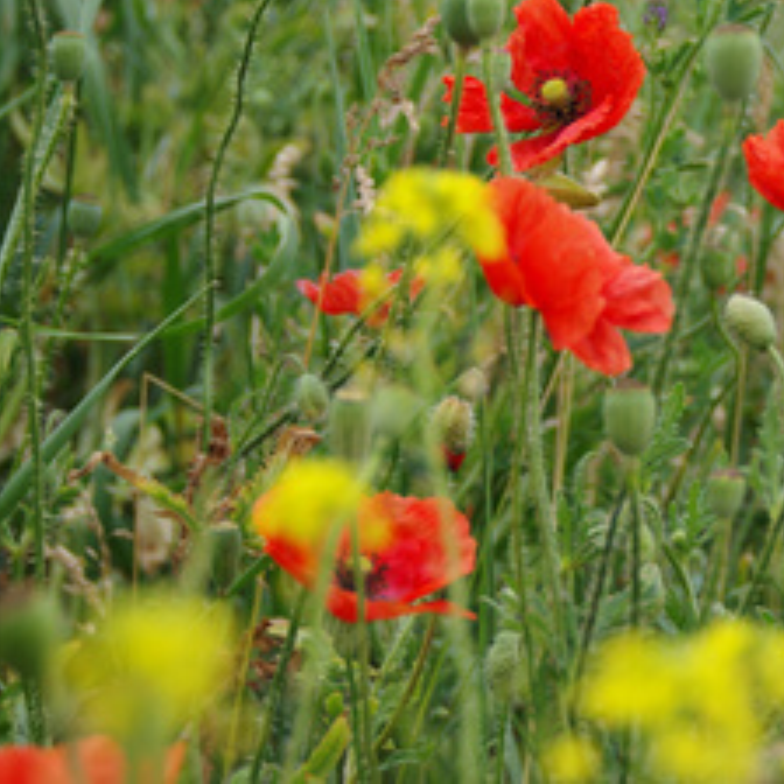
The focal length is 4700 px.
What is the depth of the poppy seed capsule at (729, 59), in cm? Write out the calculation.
Edges: (733, 24), (733, 103)
Actual size ≈ 2.2 cm
Size in the image = 103 − 24 = 79 px
Depth = focal length × actual size / size in the image = 4700 × 2.2 / 79 = 130.9 cm
